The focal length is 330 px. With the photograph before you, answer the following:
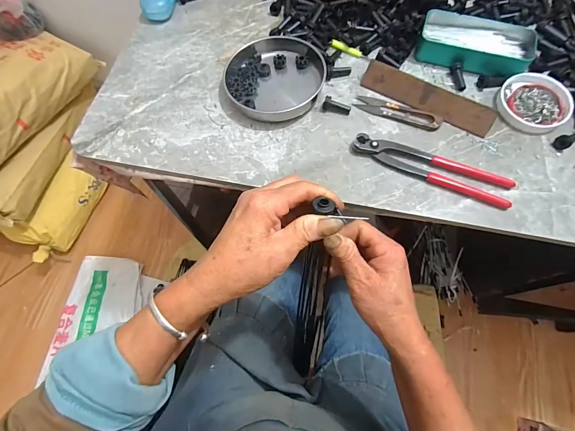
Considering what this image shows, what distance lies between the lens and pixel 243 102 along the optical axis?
45.4cm

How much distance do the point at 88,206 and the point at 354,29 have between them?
1149mm

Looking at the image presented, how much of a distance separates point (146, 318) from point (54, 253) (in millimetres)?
1205

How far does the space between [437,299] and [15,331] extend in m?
1.48

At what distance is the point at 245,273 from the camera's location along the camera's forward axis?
0.794 feet

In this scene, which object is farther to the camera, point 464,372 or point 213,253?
point 464,372

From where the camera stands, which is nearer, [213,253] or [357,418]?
[213,253]

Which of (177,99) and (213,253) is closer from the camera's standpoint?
(213,253)

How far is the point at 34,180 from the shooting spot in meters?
1.04

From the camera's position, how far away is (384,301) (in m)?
0.28

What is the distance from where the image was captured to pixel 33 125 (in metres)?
1.00

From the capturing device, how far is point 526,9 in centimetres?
51.6

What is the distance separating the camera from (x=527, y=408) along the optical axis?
3.359ft

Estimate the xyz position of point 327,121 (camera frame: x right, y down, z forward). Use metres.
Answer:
(0.056, -0.131, 0.454)

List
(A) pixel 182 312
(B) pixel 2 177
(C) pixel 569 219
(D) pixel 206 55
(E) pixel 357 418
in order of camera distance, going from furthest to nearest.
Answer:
(B) pixel 2 177
(D) pixel 206 55
(E) pixel 357 418
(C) pixel 569 219
(A) pixel 182 312

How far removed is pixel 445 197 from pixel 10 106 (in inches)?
45.28

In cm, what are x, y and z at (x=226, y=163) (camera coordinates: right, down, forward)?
(-8.1, -6.9, 43.0)

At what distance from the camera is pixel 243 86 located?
1.536 feet

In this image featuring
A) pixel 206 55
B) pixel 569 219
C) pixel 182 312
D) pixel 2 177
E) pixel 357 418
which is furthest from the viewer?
pixel 2 177

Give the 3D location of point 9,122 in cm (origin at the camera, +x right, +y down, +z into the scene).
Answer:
(-79.9, -26.8, 93.5)

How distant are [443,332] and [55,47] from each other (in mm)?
1555

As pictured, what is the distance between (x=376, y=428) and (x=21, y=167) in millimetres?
1173

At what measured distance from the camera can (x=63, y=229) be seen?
115.2cm
